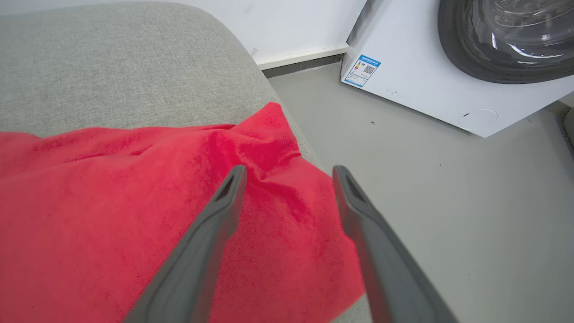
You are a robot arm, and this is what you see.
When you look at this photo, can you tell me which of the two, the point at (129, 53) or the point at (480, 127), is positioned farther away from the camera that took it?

The point at (480, 127).

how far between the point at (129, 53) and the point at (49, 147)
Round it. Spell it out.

Twelve centimetres.

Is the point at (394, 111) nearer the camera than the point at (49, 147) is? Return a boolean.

False

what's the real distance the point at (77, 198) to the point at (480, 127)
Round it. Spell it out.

One hundred sixteen centimetres.

